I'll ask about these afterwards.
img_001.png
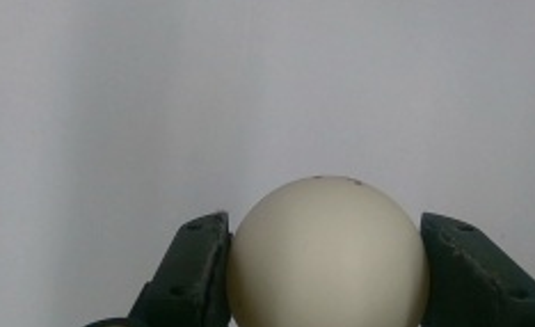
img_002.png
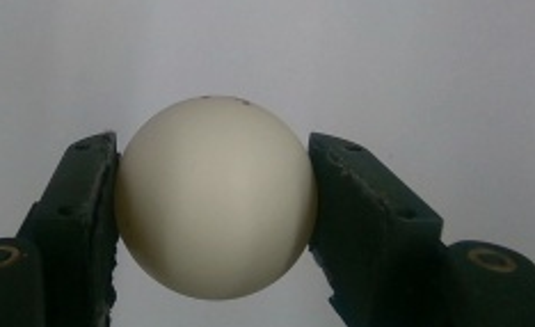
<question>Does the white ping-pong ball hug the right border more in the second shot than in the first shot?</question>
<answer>no</answer>
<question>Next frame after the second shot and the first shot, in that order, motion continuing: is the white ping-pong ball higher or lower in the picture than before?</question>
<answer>lower</answer>
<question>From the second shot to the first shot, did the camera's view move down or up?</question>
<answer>up</answer>
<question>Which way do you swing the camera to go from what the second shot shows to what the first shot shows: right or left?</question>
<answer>left</answer>
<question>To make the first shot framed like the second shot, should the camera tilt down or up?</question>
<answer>down</answer>
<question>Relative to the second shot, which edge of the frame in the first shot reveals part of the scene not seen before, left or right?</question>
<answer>left</answer>
